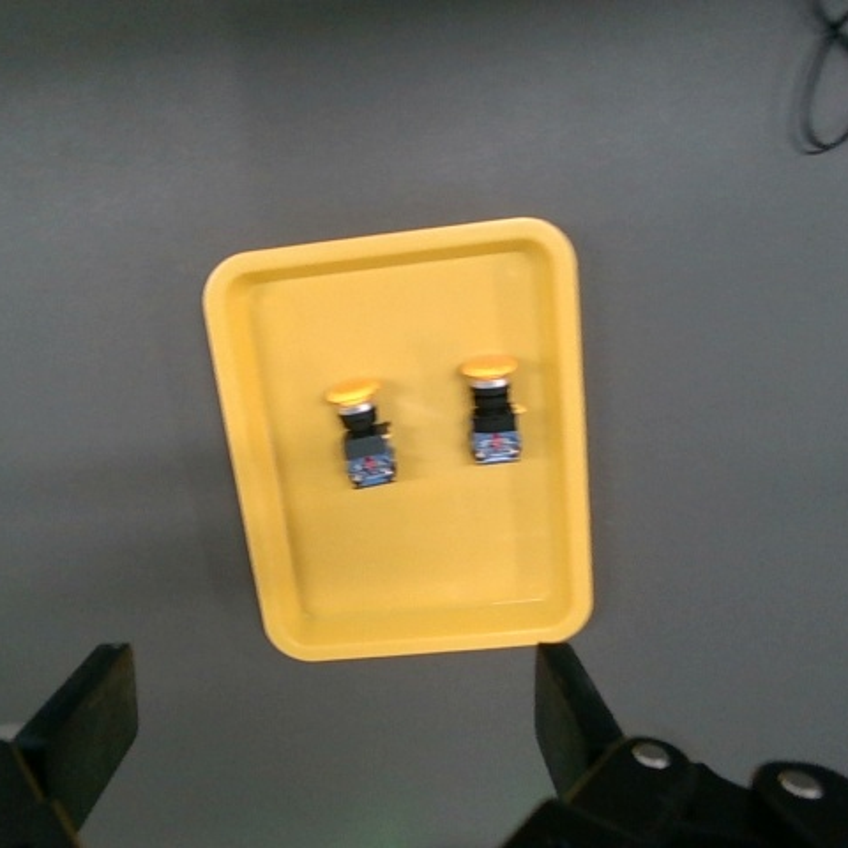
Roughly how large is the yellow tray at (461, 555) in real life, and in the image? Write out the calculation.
True span ≈ 33.4 cm
Opposite edges: (384, 235), (430, 651)
Apparent span = √((430 - 384)² + (651 - 235)²) = 419 px
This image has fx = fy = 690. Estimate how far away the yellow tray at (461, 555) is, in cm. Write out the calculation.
Depth = focal length · true span / apparent span = 690 · 33.4 / 419 = 55.0 cm
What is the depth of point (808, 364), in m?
0.507
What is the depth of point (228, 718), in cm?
63.0
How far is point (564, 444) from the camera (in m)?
0.510
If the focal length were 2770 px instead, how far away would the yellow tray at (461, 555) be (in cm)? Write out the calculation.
Depth = focal length · true span / apparent span = 2770 · 33.4 / 419 = 220.8 cm
